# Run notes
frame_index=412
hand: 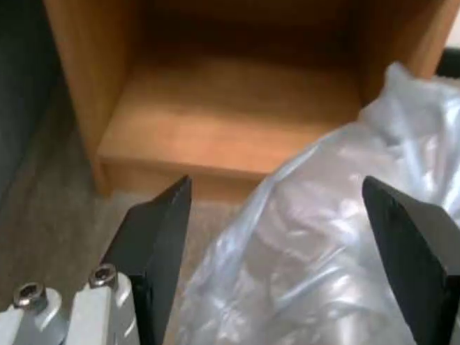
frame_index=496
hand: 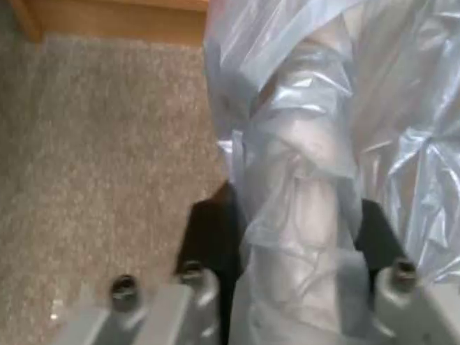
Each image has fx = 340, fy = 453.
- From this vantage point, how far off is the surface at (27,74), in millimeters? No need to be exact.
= 394
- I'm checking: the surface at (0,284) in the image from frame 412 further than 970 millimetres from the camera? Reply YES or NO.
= NO.
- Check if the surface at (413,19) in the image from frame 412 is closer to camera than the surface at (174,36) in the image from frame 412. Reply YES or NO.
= YES.
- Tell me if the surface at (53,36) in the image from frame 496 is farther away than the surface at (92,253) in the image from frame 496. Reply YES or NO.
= YES.
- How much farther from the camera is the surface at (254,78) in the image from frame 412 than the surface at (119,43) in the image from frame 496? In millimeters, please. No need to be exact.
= 138
